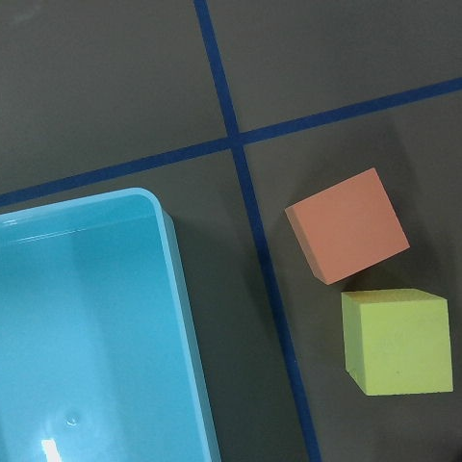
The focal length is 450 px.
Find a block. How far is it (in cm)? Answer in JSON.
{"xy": [397, 327], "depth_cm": 31.0}
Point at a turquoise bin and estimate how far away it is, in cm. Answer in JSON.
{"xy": [63, 355], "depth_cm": 37.4}
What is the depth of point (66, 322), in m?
0.374
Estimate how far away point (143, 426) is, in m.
0.374
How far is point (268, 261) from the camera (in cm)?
37.2
